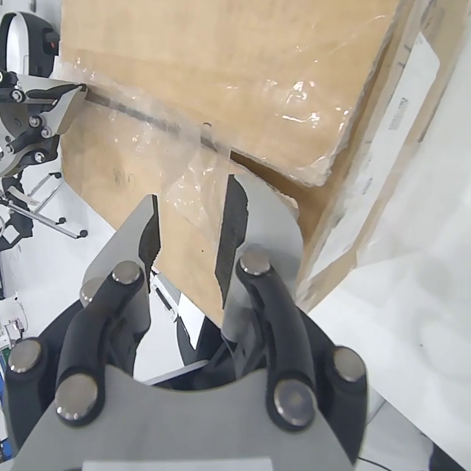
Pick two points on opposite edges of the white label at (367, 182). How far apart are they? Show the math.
True span ≈ 12.3 cm
Edge pixels: (331, 263), (431, 46)
Span in the image = √((431 − 331)² + (263 − 46)²) = 239 px
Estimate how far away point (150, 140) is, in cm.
19.9
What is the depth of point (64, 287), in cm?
299.3
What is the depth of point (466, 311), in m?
0.214
